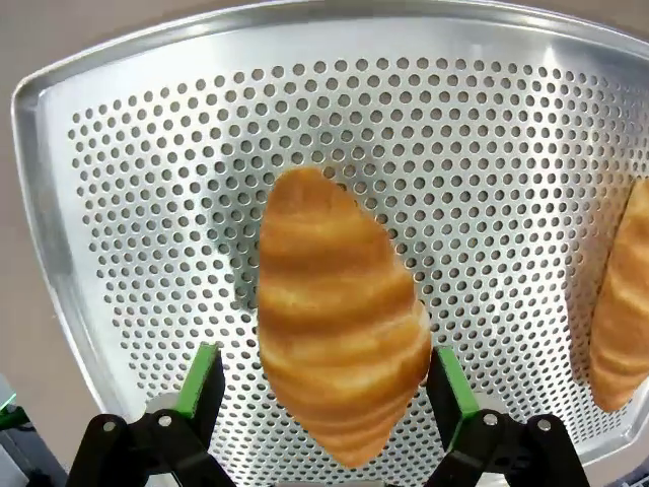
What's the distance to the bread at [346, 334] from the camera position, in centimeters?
11.8cm
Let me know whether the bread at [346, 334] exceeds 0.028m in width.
yes
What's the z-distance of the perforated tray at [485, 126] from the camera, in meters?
0.138m
